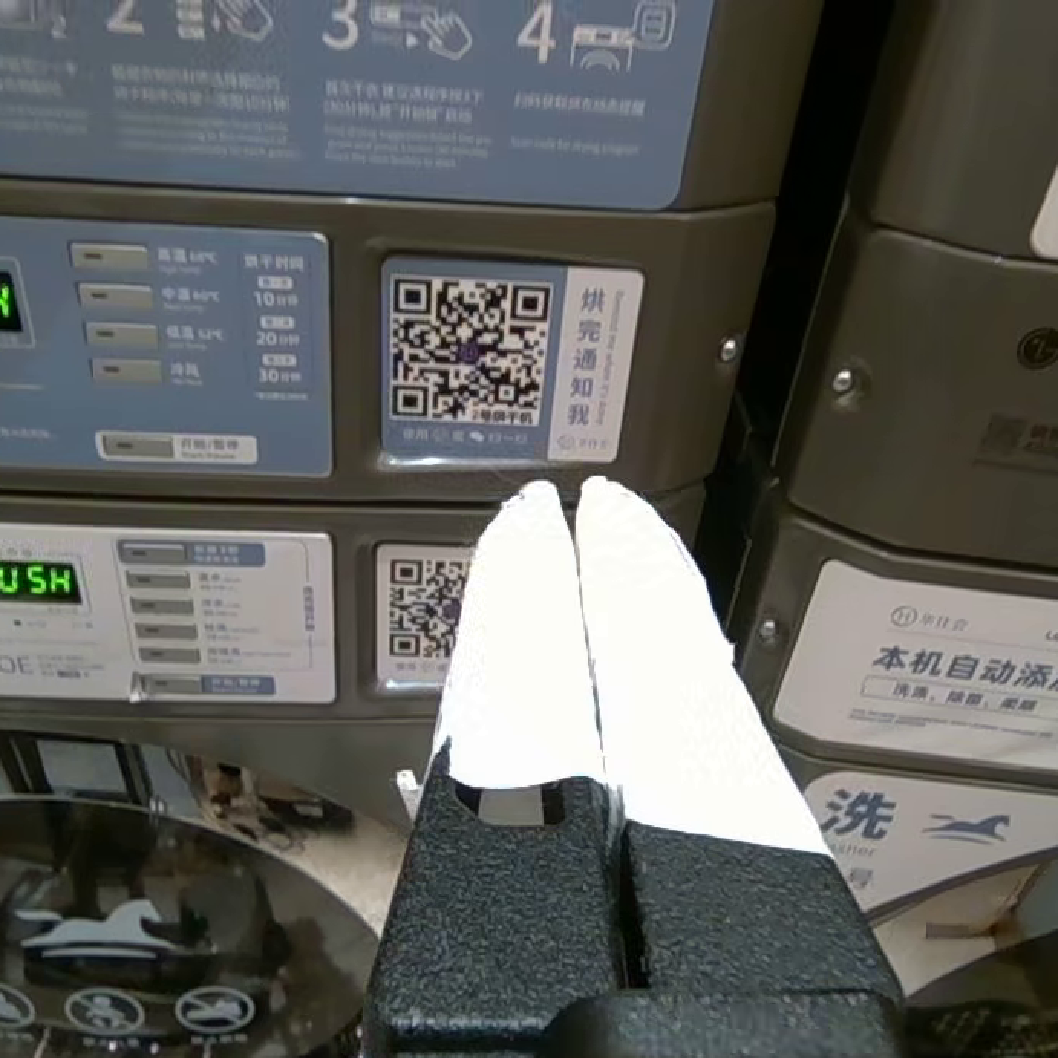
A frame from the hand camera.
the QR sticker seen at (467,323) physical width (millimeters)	62
